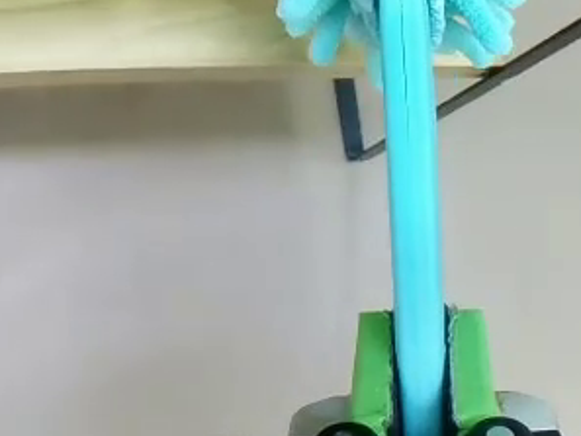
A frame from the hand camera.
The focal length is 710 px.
The distance between the lens and the point at (x=233, y=384) is 36.8 centimeters.
The distance between the lens and the point at (x=51, y=218) is 35.3 centimeters.
The distance between the lens and the point at (x=102, y=399) is 34.9 centimeters.
The distance between the lens and the point at (x=523, y=94) is 44.3 centimeters.
